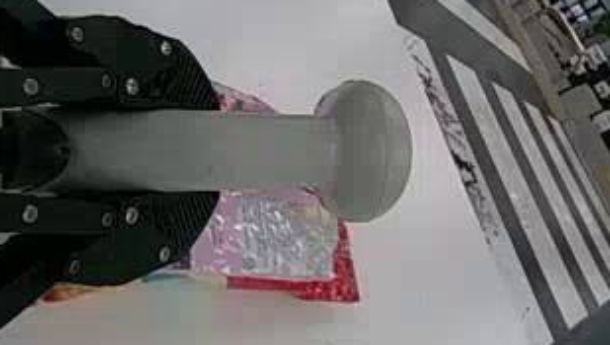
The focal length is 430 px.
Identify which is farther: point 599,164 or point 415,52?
point 599,164

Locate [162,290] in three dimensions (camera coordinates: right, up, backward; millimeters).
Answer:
(-89, -75, -288)

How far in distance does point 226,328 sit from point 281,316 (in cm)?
4.9

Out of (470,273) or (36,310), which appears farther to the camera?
(470,273)

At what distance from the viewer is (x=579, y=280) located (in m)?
3.213

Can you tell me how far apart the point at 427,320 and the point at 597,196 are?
606.7cm

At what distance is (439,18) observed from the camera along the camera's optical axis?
3841mm

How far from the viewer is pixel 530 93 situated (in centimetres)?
514.5

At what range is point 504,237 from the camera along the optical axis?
2.591 m

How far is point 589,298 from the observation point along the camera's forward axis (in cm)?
321.1

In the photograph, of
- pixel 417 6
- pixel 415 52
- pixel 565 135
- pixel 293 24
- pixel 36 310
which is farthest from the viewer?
pixel 565 135

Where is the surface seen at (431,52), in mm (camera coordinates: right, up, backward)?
(986, 940, -3209)

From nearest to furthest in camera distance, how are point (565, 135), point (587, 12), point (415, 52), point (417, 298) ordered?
point (417, 298) < point (415, 52) < point (565, 135) < point (587, 12)

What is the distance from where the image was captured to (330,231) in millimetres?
354

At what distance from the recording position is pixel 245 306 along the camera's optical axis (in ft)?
1.054

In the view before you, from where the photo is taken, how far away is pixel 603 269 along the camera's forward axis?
3856 millimetres

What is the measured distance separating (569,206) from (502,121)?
1221 millimetres

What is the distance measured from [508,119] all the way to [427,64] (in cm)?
137.1

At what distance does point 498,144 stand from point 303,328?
3.405 m

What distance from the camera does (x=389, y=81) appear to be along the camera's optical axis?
65.6cm

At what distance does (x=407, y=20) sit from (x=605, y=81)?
6.784m

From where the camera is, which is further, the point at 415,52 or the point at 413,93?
the point at 415,52

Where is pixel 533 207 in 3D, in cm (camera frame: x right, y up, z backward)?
(182.8, -28.7, -325.7)
